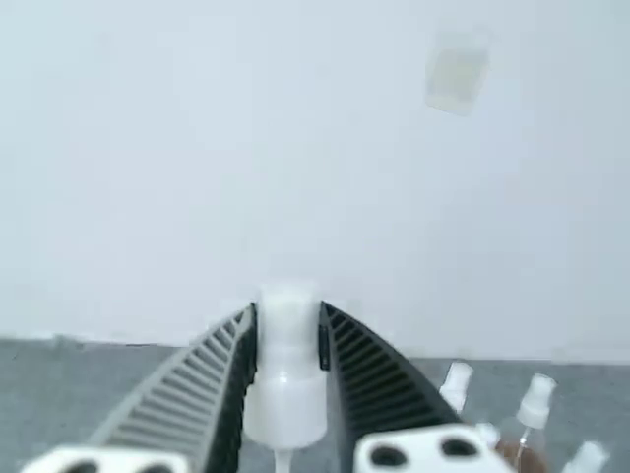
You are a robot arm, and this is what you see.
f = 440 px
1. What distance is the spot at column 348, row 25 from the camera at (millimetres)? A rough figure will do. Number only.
449
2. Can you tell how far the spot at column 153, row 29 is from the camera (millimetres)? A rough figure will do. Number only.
434
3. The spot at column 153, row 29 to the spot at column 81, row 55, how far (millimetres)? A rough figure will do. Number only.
77
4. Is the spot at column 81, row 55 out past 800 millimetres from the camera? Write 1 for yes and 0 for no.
0
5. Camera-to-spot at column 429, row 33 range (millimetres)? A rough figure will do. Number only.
457
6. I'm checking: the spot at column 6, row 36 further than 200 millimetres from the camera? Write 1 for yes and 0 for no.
1
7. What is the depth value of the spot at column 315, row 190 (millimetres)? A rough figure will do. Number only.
536
